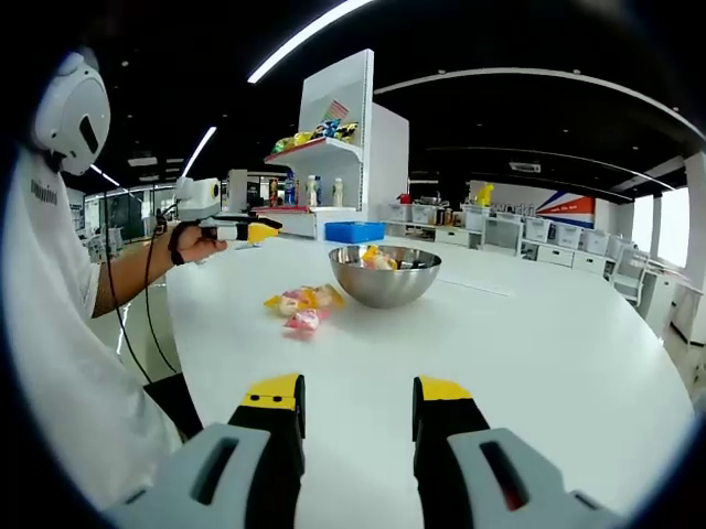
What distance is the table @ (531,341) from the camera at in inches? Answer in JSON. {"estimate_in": 11.0}
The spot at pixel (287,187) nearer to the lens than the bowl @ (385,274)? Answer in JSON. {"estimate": false}
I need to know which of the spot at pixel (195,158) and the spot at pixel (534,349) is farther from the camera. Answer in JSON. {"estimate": "spot at pixel (195,158)"}
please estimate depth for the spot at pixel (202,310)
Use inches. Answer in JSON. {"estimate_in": 13.6}
